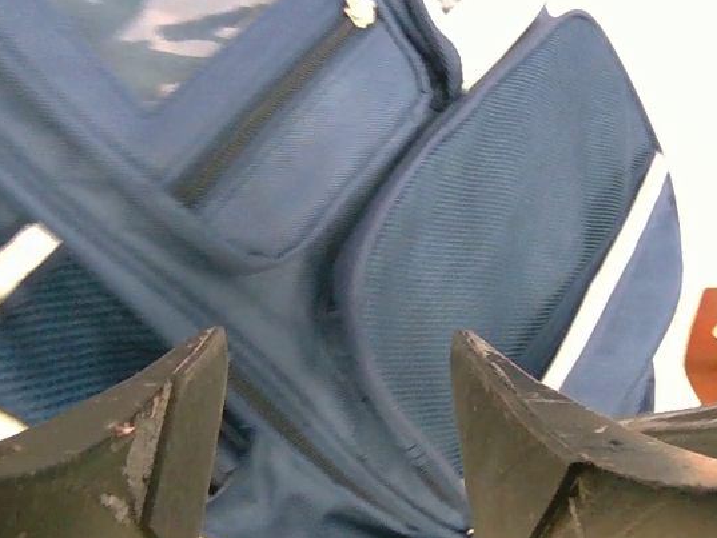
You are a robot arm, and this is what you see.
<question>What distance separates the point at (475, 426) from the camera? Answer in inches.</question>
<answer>4.7 inches.</answer>
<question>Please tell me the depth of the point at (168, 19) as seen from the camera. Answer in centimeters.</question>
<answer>17.4 centimeters.</answer>
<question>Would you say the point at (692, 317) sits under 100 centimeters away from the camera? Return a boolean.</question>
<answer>True</answer>
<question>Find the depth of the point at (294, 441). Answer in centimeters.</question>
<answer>22.1 centimeters.</answer>
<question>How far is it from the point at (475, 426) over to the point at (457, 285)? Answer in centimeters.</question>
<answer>11.5 centimeters.</answer>
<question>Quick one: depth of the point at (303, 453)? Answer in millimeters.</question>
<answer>225 millimeters.</answer>
